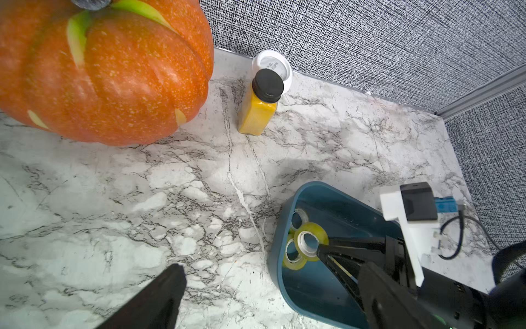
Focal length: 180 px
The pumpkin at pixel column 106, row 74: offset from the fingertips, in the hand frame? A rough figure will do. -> 5 inches to the left / 3 inches up / 4 inches forward
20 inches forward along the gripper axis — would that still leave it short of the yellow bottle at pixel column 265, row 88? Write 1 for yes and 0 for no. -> 0
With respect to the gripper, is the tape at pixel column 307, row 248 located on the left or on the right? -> right
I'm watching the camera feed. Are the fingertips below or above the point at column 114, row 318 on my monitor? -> above
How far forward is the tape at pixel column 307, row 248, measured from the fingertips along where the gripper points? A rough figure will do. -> 5 inches
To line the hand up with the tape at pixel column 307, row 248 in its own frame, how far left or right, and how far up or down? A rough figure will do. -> 2 inches to the right / 5 inches down
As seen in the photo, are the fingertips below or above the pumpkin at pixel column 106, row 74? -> below
